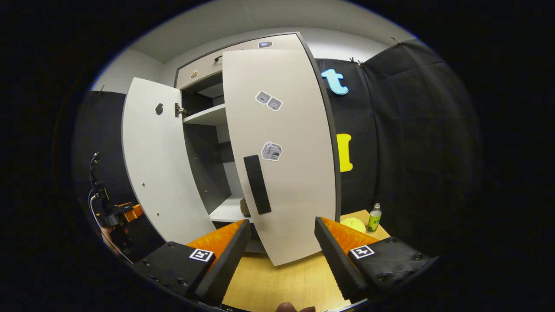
Query: Is it the surface at x=327, y=250 or the shoe cabinet seen at x=208, y=117 that's farther from the camera?
Result: shoe cabinet seen at x=208, y=117
Query: Need to know the nearer one: the surface at x=197, y=207 or the surface at x=269, y=239.
Result: surface at x=269, y=239
Query: From the camera, how far is the surface at x=249, y=260, in centimetres? Just the number.
Result: 52.0
Query: Tell me if the surface at x=203, y=132 is farther away than the surface at x=260, y=182.
Result: Yes
Query: I need to know if the surface at x=285, y=73 is closer than 60 centimetres to the camera.
Result: Yes
